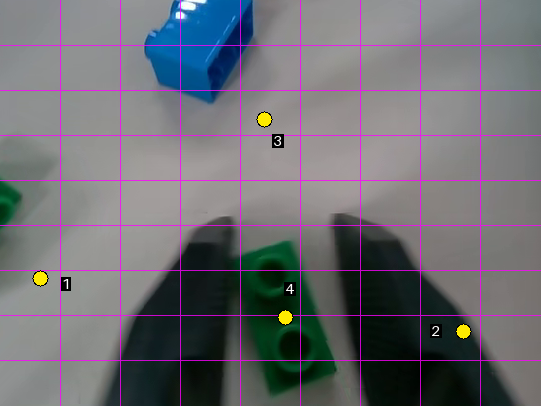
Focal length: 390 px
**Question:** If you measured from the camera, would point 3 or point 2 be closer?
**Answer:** point 2

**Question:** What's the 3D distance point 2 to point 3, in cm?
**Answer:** 8.3 centimeters

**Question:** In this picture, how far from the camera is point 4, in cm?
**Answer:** 9.1 centimeters

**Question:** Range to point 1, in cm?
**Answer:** 10.7 centimeters

